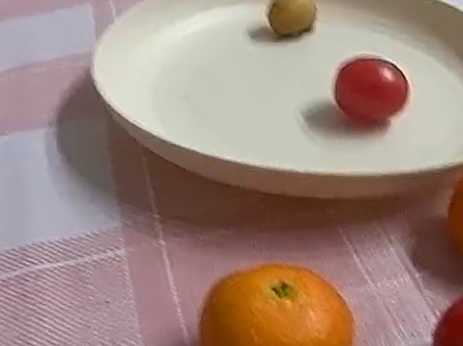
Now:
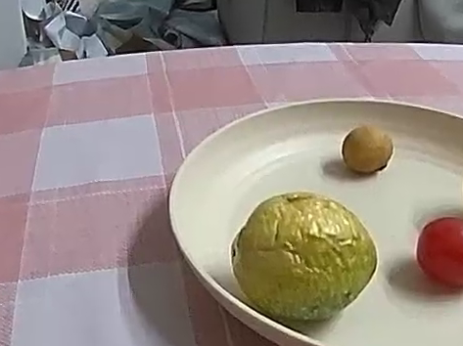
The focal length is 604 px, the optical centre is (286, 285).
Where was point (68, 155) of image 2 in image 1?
[7, 44]
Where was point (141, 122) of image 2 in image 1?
[79, 11]
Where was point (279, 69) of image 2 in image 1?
out of view
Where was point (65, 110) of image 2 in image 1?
[7, 9]
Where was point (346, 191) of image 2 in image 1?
[270, 50]
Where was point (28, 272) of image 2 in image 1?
out of view
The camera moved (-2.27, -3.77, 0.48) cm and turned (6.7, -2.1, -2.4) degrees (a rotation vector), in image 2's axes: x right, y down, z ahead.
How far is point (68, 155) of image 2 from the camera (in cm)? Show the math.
Match in image 1: (7, 44)
Lens distortion: too large to triangulate
Estimated depth ≈ 32.3 cm
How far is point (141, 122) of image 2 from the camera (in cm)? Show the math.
Match in image 1: (79, 11)
Lens distortion: too large to triangulate
Estimated depth ≈ 35.6 cm
